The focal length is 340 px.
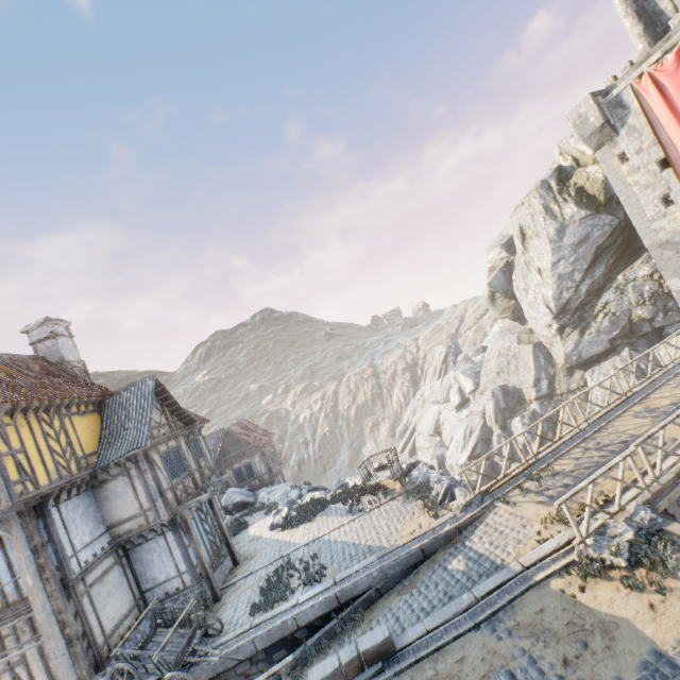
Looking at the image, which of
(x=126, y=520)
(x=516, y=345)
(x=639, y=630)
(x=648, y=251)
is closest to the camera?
(x=639, y=630)

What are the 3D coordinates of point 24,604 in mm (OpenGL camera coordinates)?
(-9903, -8300, -10688)

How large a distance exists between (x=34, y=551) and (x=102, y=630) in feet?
11.6

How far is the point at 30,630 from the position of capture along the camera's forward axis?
35.5 ft

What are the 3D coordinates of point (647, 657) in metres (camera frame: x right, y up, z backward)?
(5.18, -5.34, -5.72)

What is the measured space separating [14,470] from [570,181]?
34.6 metres

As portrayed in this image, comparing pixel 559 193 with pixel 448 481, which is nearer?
pixel 448 481

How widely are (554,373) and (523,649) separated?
89.8ft

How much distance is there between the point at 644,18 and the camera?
66.1ft

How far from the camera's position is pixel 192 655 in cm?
1066

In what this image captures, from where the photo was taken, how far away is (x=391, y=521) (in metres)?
13.9

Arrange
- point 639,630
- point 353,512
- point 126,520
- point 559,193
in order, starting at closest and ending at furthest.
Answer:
point 639,630, point 126,520, point 353,512, point 559,193

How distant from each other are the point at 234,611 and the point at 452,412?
3290cm

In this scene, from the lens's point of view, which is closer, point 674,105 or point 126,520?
point 126,520

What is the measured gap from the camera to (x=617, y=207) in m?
22.2

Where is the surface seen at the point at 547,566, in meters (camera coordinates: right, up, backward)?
(5.09, -5.56, -8.33)

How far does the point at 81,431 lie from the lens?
1362 cm

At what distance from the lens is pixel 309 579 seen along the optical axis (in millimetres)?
12141

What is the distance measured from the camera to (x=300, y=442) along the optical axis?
59.2 meters

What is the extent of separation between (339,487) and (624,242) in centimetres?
2474

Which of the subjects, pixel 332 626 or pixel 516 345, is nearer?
pixel 332 626

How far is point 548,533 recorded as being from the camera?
9398mm

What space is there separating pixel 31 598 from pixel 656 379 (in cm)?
2469
